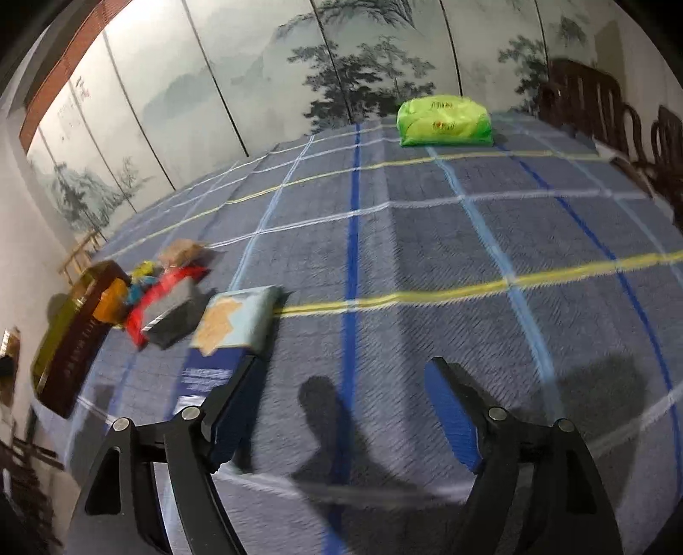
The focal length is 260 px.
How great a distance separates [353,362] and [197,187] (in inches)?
23.50

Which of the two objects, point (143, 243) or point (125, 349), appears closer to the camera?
point (125, 349)

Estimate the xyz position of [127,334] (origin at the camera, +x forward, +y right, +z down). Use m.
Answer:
(0.217, -0.238, 0.060)

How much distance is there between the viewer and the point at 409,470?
8.9 cm

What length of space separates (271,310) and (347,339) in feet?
0.185

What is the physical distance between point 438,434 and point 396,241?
13.8 cm

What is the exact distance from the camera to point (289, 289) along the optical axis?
191 millimetres

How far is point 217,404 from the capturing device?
0.246 ft

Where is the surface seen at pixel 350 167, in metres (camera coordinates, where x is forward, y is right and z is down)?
(0.328, 0.012, -0.145)

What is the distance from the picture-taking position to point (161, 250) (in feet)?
1.119

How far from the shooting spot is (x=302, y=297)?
0.181 metres

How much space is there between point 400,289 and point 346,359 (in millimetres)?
56

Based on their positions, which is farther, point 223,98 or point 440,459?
point 223,98

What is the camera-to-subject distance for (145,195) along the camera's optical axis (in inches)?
47.97

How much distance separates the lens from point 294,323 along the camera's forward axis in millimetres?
166

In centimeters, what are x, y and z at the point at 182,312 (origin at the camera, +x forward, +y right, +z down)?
(18.0, -12.5, 2.6)

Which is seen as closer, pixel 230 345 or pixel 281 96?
pixel 230 345

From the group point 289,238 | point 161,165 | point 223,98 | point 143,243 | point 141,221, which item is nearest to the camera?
point 289,238

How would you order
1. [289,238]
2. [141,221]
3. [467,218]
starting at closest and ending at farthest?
[467,218], [289,238], [141,221]

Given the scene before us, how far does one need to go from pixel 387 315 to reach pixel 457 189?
15.8 centimetres

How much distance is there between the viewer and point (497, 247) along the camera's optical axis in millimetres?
164

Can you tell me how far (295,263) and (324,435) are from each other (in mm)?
135

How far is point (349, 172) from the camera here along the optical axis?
31.7 cm
